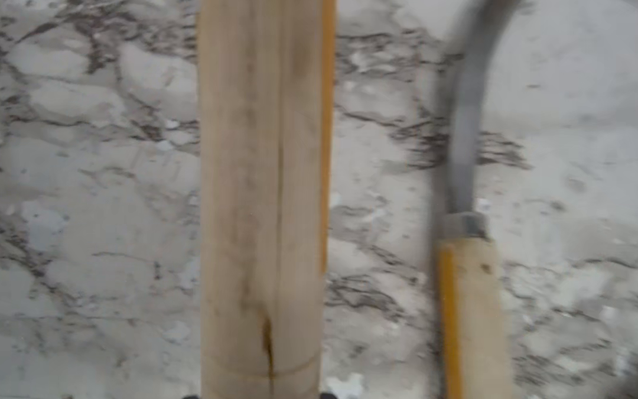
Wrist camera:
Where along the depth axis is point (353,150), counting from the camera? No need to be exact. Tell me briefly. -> It's 17 centimeters away.
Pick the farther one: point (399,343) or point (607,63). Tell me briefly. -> Probably point (607,63).
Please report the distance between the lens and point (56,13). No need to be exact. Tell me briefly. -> The depth is 13 centimeters.
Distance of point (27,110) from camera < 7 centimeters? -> no
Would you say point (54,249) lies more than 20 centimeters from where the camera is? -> no
